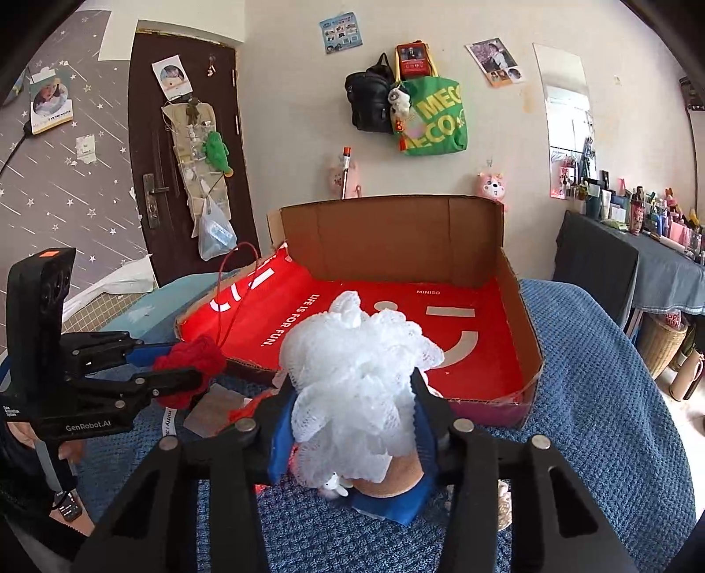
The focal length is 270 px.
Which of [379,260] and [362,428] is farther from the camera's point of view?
[379,260]

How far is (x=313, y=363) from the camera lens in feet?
0.312

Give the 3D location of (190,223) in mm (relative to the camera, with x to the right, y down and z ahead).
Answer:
(-834, -424, 1160)

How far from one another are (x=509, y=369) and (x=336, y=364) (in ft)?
0.614

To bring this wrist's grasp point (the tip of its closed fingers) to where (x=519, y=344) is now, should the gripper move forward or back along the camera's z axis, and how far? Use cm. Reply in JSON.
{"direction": "forward", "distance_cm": 7.1}

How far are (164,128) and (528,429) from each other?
5.152ft

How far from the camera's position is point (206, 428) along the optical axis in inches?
8.07

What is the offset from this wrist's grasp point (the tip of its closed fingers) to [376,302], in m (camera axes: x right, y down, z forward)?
(0.031, -0.042, 0.250)

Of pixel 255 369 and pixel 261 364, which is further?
pixel 261 364

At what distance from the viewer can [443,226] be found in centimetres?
36.1

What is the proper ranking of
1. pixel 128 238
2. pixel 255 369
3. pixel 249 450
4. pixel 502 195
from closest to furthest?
pixel 249 450, pixel 255 369, pixel 128 238, pixel 502 195

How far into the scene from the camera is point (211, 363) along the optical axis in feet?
0.589

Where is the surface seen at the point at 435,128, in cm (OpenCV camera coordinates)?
(35.5, -76.3, 93.6)

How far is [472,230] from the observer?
13.65 inches

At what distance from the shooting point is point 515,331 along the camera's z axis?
0.718 feet

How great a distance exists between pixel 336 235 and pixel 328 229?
16 millimetres

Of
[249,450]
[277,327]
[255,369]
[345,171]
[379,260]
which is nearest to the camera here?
[249,450]

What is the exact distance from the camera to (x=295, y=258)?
0.474 m

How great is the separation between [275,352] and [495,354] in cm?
23.9

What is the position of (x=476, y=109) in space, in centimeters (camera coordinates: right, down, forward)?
(58.5, -93.8, 93.2)

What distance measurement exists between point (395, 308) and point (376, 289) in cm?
6.6

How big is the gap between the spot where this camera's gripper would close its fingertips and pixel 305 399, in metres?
0.044

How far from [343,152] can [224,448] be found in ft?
4.501

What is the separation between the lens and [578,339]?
9.54 inches

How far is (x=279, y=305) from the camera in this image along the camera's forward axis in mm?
392

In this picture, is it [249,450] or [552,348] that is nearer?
[249,450]

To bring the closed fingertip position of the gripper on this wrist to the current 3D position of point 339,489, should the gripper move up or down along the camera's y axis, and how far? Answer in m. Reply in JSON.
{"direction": "down", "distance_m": 0.085}
